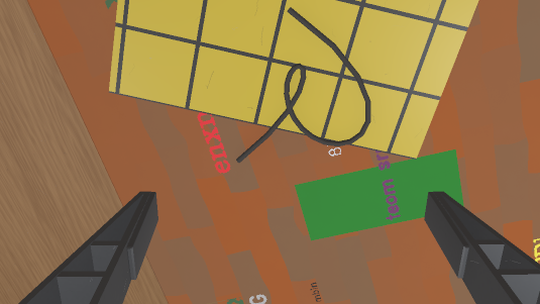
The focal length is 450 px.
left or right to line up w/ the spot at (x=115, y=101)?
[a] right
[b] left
[b]
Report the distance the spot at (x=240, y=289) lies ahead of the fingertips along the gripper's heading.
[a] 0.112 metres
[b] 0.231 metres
[b]
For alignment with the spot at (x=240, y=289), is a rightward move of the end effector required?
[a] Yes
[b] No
[b]
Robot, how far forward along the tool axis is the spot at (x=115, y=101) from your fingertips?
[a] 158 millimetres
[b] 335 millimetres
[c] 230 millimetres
[c]
